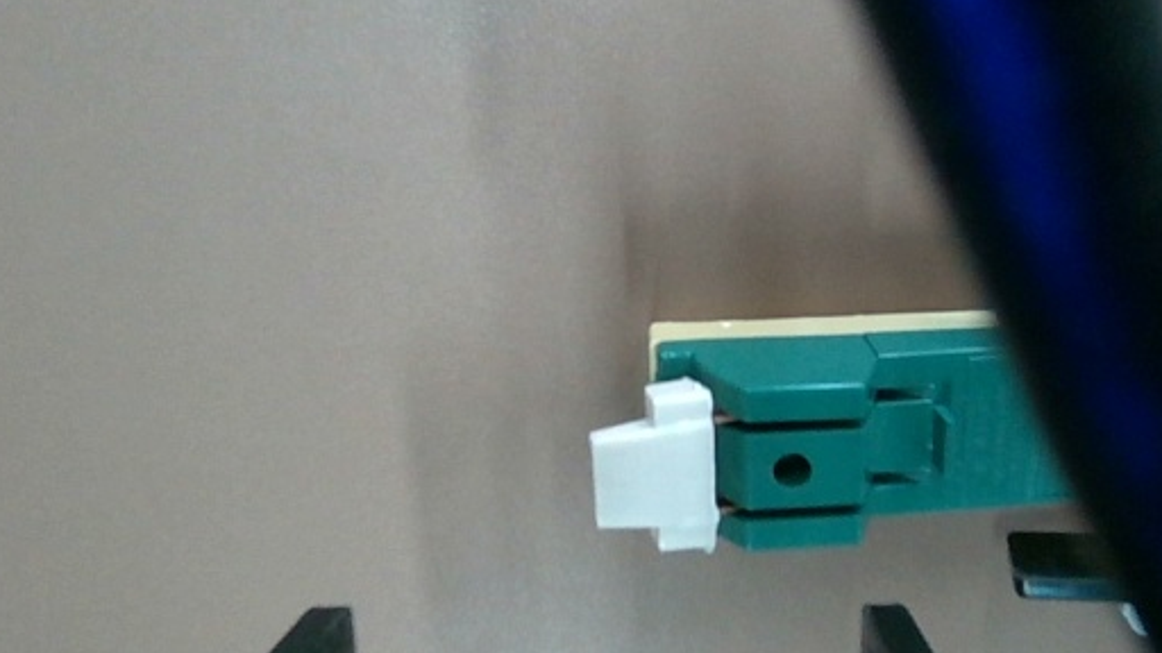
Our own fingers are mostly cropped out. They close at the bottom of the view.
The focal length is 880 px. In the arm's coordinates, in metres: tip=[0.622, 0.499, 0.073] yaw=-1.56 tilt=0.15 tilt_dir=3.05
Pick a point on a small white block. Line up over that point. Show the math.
Small white block: at (652, 465)
Where the gripper would land: (617, 542)
Gap right in the picture ≈ 0.008 m
Gap up in the picture ≈ 0.018 m
Picture right, in the arm's axes = (cos(yaw), sin(yaw)) = (cos(-1.56), sin(-1.56)) = (0.011, -1.000)
Picture up, in the arm's axes = (-sin(yaw), cos(yaw)) = (1.000, 0.011)
Move = gap right × picture right + gap up × picture up = 0.008 × (0.011, -1.000) + 0.018 × (1.000, 0.011) = (0.018, -0.008) m
Goal = tip + move = (0.622, 0.499) + (0.018, -0.008) = (0.640, 0.491) m
Length of the move = √(0.018² + (-0.008)²) = 0.01970 m
Lined up before the move (within 0.02 m)? 0.01970 < 0.02, so yes
